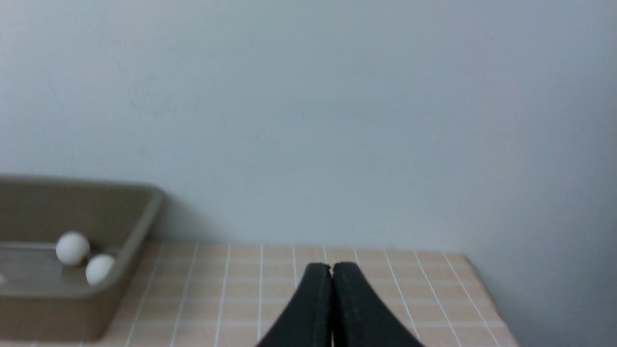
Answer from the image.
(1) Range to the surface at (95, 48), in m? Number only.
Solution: 0.541
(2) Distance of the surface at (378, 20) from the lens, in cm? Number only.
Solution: 54.0
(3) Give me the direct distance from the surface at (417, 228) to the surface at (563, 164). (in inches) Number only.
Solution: 9.0
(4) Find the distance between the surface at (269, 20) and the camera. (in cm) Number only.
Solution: 53.5
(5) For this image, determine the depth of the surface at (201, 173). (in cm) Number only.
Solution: 62.0
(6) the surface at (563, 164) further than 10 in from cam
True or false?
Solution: true
